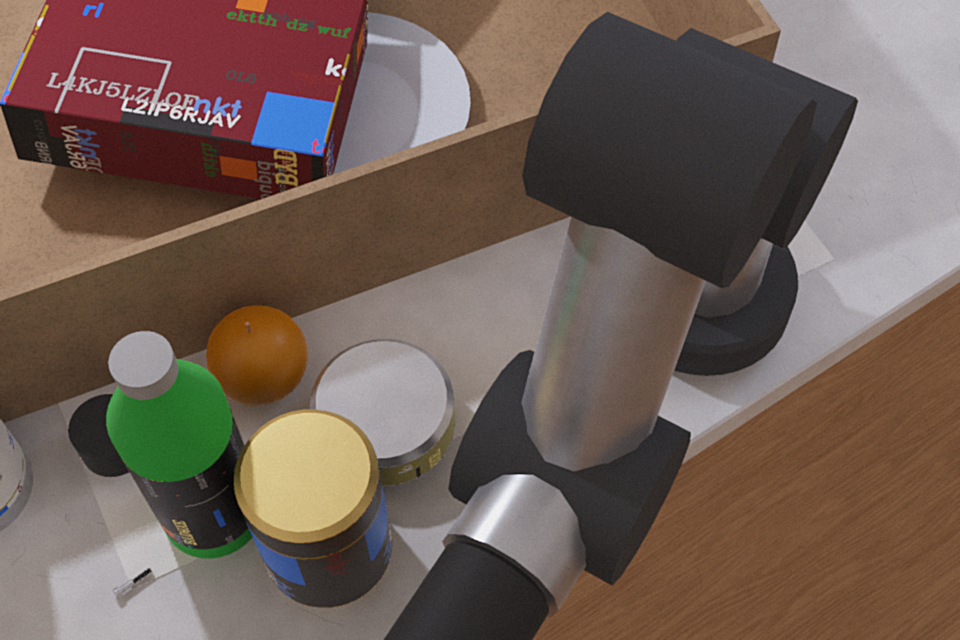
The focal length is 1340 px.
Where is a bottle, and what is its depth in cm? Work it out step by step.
Location: (177, 444)
Edge pixels: (128, 470), (233, 417)
Span in pixels = sqrt((233 - 128)**2 + (470 - 417)**2) = 118 px
Real span ~ 5.8 cm
Distance = focal length * real span / span in pixels = 1340 * 5.8 / 118 = 65.9 cm
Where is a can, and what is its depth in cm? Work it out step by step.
Location: (392, 403)
Edge pixels: (343, 351), (441, 456)
Span in pixels = sqrt((441 - 343)**2 + (456 - 351)**2) = 144 px
Real span ~ 8.6 cm
Distance = focal length * real span / span in pixels = 1340 * 8.6 / 144 = 80.0 cm
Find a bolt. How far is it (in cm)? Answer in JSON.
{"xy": [130, 583], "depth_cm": 76.3}
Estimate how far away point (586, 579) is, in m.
1.503
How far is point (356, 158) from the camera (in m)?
0.912
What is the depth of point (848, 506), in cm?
154.3
